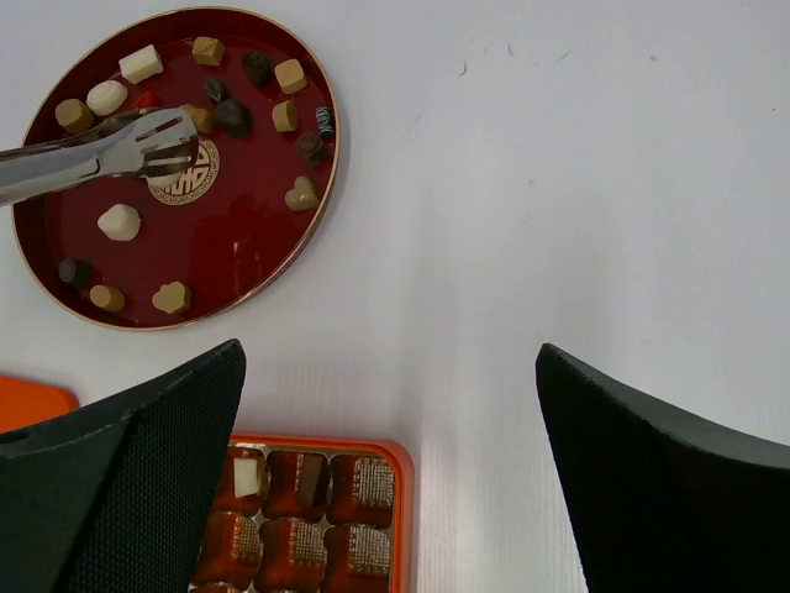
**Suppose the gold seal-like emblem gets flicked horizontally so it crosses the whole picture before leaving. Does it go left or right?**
right

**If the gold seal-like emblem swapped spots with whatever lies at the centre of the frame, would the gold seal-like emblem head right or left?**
right

